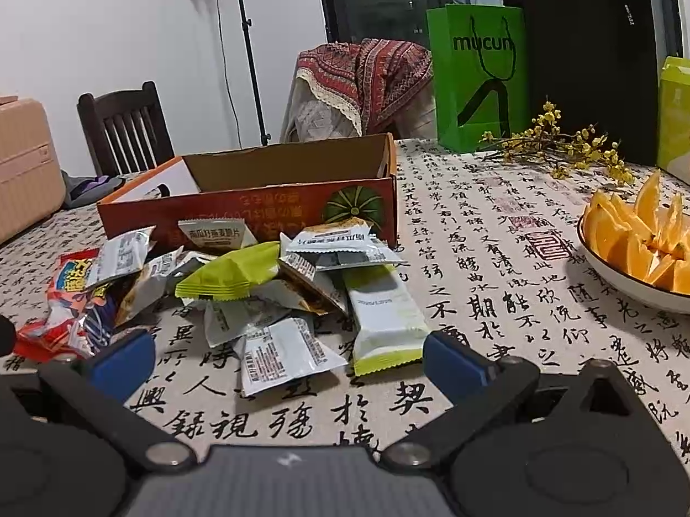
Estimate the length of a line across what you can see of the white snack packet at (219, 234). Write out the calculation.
Real size ≈ 6.1 cm
Opposite edges: (186, 236), (251, 233)
Apparent size = √((251 - 186)² + (236 - 233)²) = 65 px
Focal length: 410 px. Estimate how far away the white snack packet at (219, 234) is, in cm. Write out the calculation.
Depth = focal length × real size / apparent size = 410 × 6.1 / 65 = 38.5 cm
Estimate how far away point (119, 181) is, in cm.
87.4
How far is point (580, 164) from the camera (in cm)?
52.6
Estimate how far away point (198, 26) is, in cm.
181.8
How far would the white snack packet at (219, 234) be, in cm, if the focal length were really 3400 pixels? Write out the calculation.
Depth = focal length × real size / apparent size = 3400 × 6.1 / 65 = 319.1 cm
